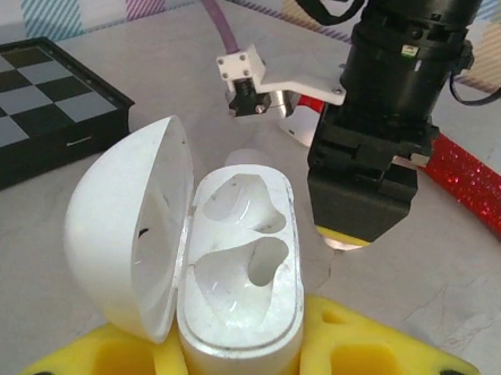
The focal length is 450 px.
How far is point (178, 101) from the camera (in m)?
0.506
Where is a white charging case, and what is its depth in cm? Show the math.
Position in the image: (155, 248)
Opposite edges: (93, 164), (301, 332)
Apparent size = √((301 − 93)² + (332 − 164)²) = 267 px
Actual size ≈ 4.1 cm
Depth = focal length × actual size / apparent size = 450 × 4.1 / 267 = 6.9 cm
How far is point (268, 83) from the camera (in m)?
0.264
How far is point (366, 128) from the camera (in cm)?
24.0
